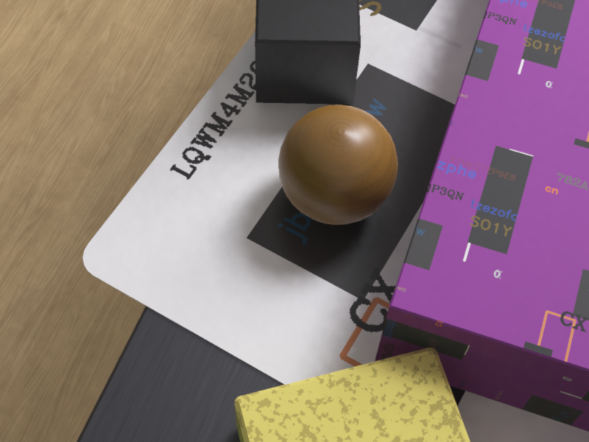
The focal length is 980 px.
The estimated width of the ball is 6 cm.
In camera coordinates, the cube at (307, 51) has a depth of 48 cm.
